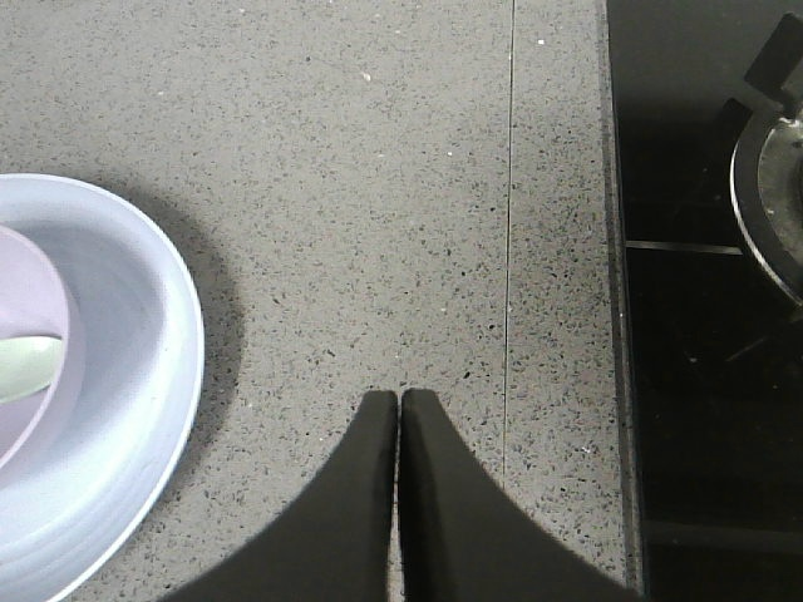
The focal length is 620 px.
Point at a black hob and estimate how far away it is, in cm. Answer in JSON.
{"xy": [712, 279], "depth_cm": 32.1}
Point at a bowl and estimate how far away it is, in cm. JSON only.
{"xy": [38, 304], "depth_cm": 30.6}
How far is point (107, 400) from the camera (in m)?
0.30
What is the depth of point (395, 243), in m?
0.34
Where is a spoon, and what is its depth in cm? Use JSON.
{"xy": [29, 358], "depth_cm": 29.9}
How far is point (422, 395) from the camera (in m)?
0.11
